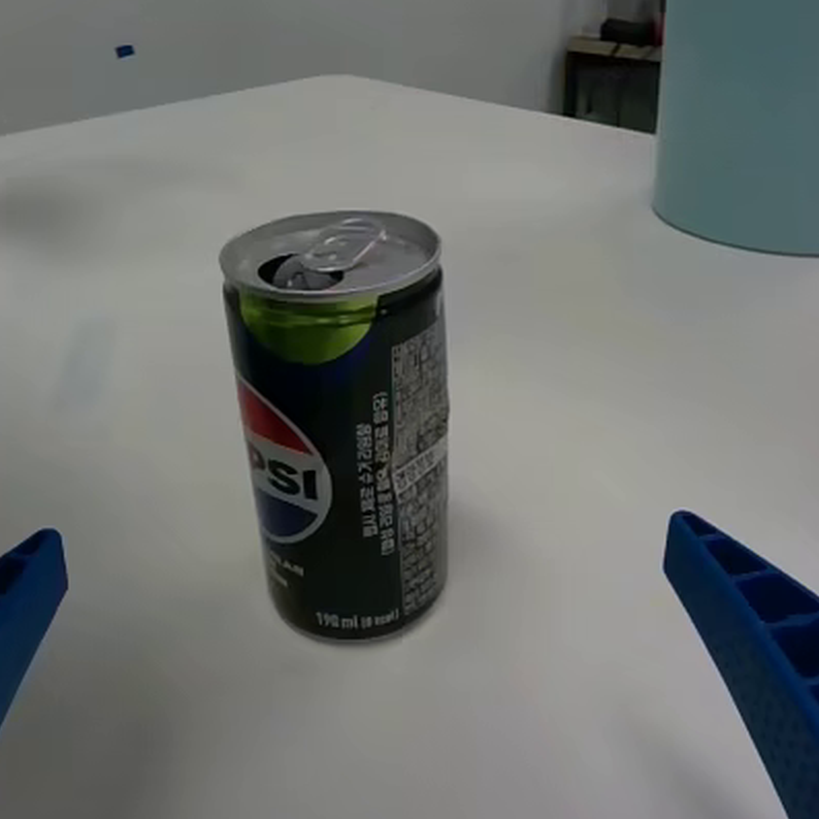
[request] Camera-wise, the light blue bin seen at (762, 73) or the can seen at (339, 353), which is closer?
[reply] Looks like the can.
[request] What's the grasp width for the can seen at (339, 353)? I need it in cm.
[reply] I'd say 4.9 cm.
[request] What size is the can seen at (339, 353) along its longest edge? I need it in cm.
[reply] Around 11.1 cm, longest side.
